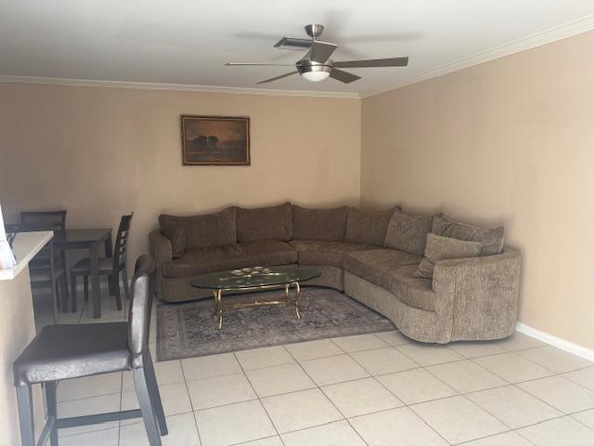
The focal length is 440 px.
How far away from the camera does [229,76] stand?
15.4 ft

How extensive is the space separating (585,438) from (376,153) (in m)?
4.10

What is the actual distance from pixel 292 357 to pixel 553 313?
80.8 inches

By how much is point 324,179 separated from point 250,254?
1.82 metres

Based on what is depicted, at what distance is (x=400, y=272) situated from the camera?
12.6 ft

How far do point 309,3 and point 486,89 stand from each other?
214 cm

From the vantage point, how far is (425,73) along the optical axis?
4641 mm

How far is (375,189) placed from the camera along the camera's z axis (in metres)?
5.88

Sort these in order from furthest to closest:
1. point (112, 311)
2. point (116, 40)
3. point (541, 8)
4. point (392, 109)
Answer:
point (392, 109) → point (112, 311) → point (116, 40) → point (541, 8)

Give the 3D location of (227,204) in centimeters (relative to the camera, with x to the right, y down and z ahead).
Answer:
(-88, -23, 562)

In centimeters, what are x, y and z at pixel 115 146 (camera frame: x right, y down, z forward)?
(-209, -88, 507)

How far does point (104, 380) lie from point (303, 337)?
4.93 feet

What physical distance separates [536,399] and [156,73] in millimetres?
4318

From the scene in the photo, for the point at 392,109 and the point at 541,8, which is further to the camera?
the point at 392,109

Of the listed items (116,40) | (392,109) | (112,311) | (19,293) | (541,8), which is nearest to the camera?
(19,293)

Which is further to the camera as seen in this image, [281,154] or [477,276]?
[281,154]

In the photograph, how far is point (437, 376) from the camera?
9.66 ft

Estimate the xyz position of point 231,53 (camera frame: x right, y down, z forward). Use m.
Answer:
(-0.56, -1.44, 3.74)

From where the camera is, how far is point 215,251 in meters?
4.90

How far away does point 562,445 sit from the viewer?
222 cm

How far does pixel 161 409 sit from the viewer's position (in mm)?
2324

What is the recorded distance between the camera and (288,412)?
8.37 feet

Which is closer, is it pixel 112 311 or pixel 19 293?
pixel 19 293
